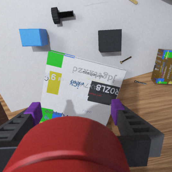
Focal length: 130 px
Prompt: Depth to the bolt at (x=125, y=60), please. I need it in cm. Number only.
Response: 25.4

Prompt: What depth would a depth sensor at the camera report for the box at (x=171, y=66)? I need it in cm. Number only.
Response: 23.6

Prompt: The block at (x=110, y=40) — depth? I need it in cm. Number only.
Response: 21.2

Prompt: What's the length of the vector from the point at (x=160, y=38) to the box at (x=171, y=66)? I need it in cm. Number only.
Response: 5.5

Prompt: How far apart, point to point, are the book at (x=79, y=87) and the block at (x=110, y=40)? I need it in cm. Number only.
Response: 10.2

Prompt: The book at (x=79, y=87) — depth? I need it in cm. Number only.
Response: 25.8

